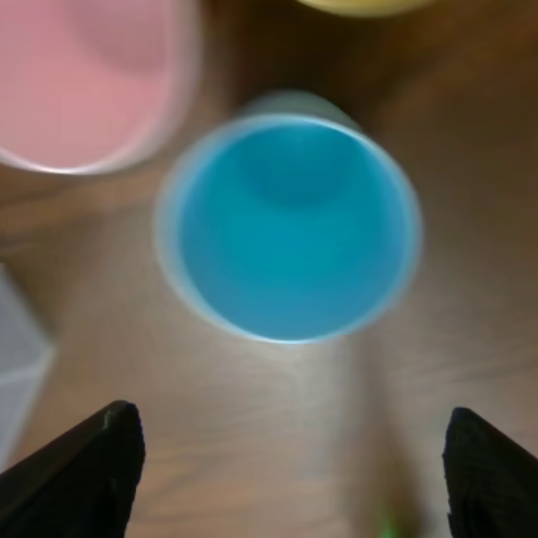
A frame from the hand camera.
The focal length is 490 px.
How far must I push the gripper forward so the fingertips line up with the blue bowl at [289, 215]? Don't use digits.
thirteen centimetres

